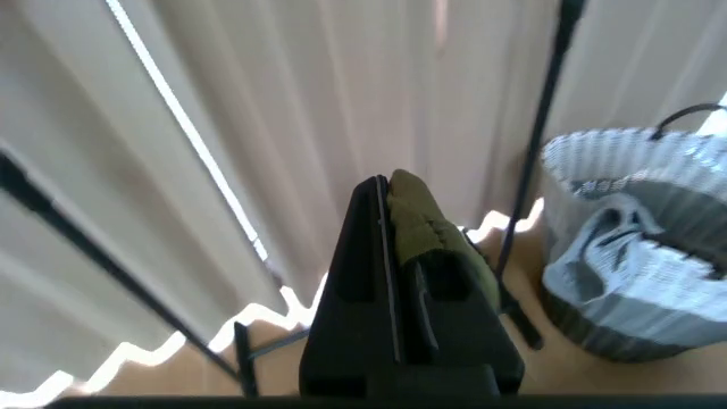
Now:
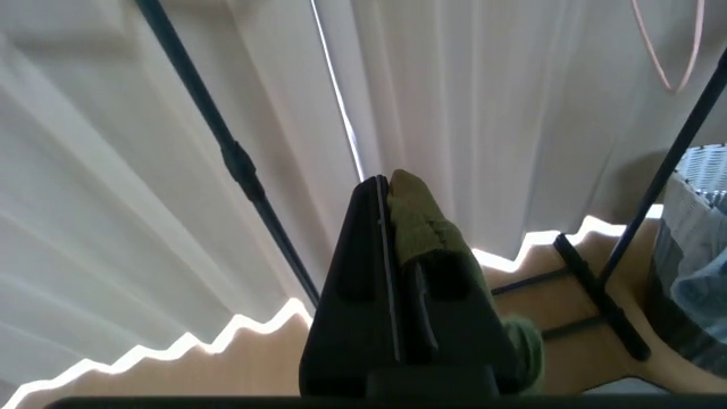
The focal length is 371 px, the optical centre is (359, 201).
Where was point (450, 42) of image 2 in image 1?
[284, 25]
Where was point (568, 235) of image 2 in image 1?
[471, 230]
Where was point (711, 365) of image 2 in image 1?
[595, 347]
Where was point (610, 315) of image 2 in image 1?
[509, 306]
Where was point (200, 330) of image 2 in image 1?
[72, 367]
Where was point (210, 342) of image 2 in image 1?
[86, 380]
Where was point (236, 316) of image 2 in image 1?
[120, 347]
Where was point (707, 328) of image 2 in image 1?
[584, 312]
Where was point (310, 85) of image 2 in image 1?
[125, 74]
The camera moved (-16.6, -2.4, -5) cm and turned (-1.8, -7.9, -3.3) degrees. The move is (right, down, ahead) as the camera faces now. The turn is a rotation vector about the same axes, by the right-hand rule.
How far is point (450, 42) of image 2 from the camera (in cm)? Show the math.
In image 1: (284, 25)
Lens distortion: small
With the camera's turn undone = (284, 25) rotated by (1.8, 7.9, 3.3) degrees = (346, 11)
Shift in x = 346 − 450 = -104 px
Pixels from centre = 346 − 359 = -13 px
Depth = (focal length × move right − pixels from centre × move ahead) ÷ shift = (371 × (-16.6) − (-13) × (-5)) ÷ (-104) = (-6158.6 − 65) ÷ (-104) = -6223.6 ÷ (-104) = 59.8 cm
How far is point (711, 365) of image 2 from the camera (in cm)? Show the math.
In image 1: (595, 347)
Lens distortion: too large to triangulate
Depth by eye ≈ 87.9 cm
